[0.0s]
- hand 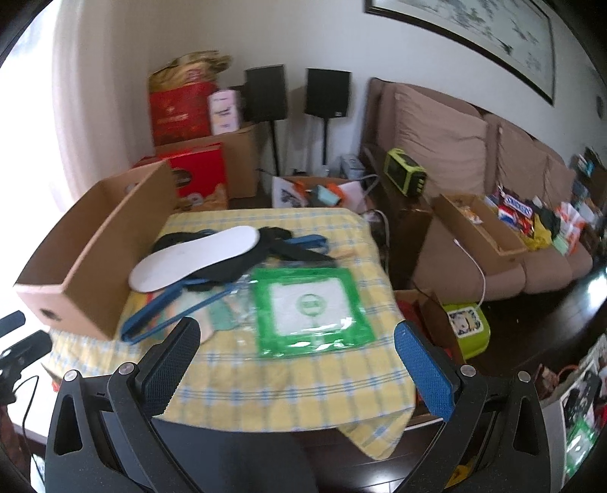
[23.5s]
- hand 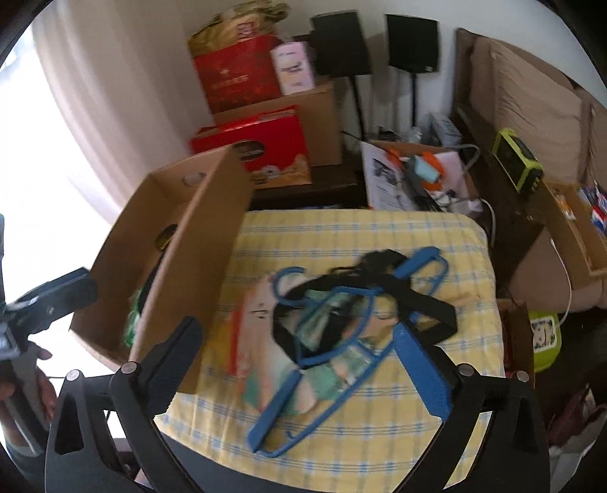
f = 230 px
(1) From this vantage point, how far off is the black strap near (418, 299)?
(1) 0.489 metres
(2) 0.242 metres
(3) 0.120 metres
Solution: (2)
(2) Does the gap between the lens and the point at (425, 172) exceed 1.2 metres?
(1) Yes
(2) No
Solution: (2)
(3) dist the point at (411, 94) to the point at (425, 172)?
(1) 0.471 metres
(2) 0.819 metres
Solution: (1)
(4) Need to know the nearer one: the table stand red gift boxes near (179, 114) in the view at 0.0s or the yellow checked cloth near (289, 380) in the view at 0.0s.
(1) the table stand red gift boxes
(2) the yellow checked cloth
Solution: (2)
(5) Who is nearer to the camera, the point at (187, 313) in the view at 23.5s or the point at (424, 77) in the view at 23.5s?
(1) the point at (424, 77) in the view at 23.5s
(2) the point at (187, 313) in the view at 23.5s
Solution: (2)
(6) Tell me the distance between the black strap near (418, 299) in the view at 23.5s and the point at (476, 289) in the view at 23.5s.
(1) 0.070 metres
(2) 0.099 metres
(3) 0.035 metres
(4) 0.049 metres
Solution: (2)
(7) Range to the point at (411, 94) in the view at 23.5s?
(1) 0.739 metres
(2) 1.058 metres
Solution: (1)
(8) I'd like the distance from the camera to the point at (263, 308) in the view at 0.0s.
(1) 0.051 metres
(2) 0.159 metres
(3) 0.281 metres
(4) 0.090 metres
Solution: (3)
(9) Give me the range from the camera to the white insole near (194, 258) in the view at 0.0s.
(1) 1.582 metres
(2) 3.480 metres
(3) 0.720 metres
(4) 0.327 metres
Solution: (4)
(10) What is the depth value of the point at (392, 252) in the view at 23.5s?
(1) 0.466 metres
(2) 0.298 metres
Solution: (2)
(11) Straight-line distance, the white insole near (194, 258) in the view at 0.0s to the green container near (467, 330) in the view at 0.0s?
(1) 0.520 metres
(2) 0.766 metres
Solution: (2)
